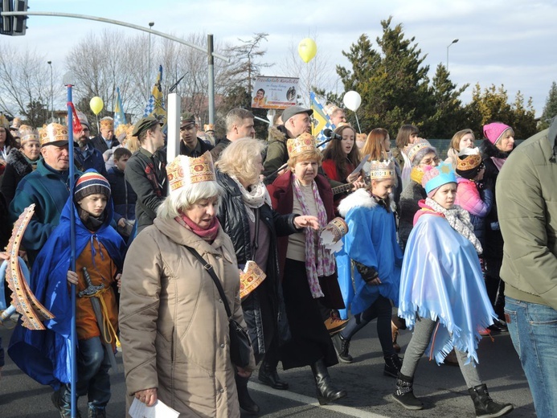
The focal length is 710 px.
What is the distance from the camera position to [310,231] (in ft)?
18.8

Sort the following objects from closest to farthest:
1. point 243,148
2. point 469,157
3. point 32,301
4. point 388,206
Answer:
point 32,301, point 243,148, point 388,206, point 469,157

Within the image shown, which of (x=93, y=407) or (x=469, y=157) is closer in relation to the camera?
(x=93, y=407)

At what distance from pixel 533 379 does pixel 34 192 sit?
3809 mm

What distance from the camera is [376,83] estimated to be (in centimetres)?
3020

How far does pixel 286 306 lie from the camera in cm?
566

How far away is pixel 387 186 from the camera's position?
636 cm

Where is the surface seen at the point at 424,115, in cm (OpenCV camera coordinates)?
(649, -415, 3128)

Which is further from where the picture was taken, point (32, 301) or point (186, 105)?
point (186, 105)

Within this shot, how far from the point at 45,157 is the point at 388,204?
9.84 ft

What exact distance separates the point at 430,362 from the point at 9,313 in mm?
3906

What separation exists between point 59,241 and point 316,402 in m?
2.37

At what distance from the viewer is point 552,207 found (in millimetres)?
3229

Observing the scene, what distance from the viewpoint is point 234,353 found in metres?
3.59

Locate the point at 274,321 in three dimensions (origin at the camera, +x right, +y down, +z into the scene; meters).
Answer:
(-0.03, 0.85, 5.29)

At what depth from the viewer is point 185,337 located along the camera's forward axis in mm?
3404

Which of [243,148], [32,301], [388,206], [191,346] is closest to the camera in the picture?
[191,346]

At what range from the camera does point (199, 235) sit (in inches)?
139

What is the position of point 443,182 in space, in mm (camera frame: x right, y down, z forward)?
(1286, -204, 5504)

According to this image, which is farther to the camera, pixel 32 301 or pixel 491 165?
pixel 491 165

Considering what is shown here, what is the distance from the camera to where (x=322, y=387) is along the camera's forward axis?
554cm

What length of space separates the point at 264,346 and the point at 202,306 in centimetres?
171

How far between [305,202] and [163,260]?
2.53 meters
